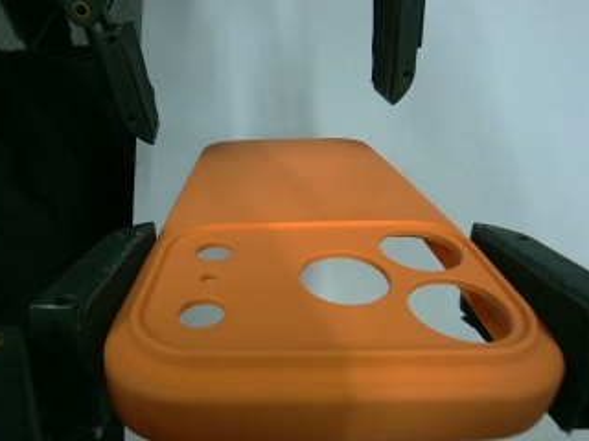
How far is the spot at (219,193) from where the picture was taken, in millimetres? ~104 millimetres
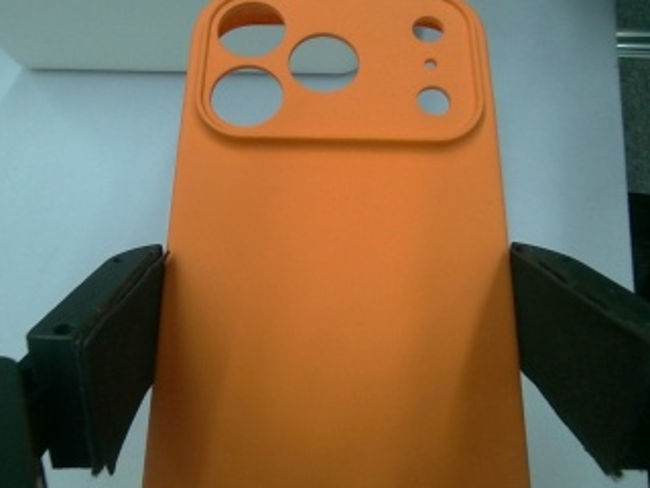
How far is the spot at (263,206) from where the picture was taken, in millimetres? ~88 millimetres
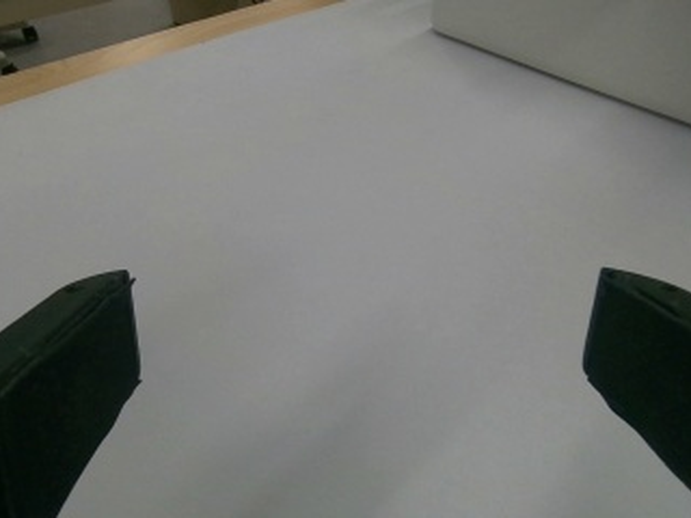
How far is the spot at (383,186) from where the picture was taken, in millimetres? ~275 millimetres
